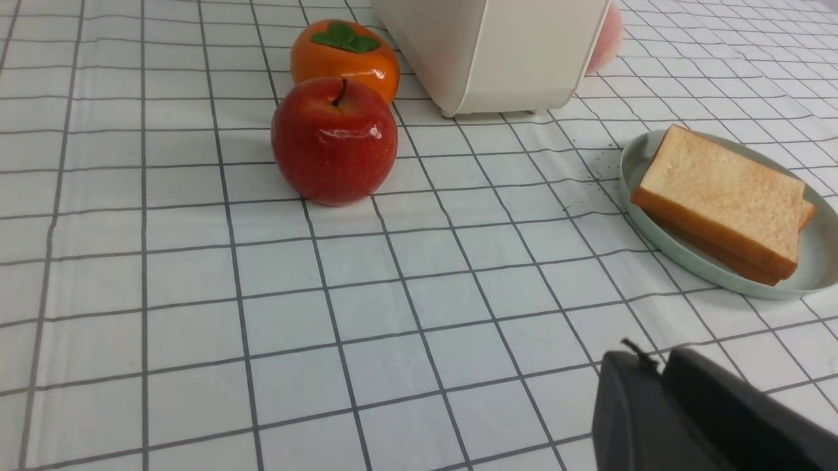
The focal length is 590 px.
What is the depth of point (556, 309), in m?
0.375
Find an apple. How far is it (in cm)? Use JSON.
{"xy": [334, 141], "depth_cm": 35.4}
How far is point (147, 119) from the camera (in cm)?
42.6
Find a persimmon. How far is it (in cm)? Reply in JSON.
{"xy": [346, 55], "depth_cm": 42.8}
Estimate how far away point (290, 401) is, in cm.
29.5
